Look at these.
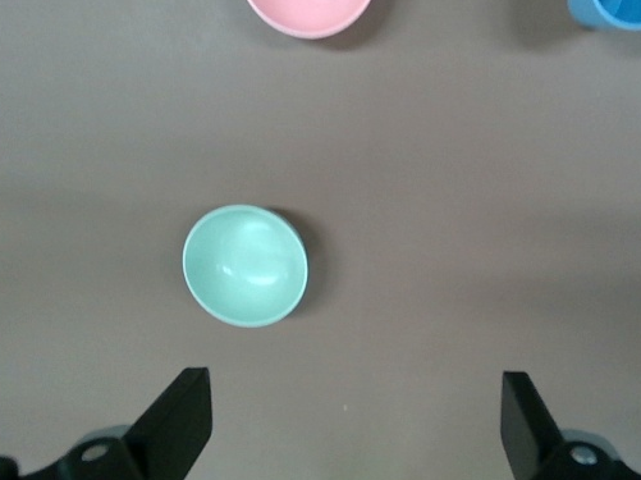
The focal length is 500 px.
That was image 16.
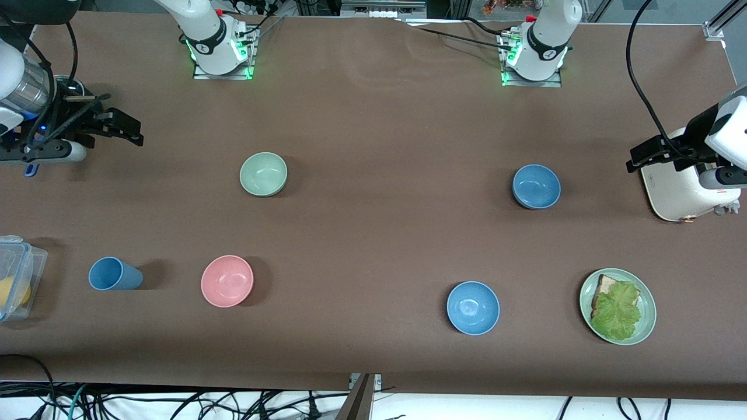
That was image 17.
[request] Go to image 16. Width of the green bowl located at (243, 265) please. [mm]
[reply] 134 mm
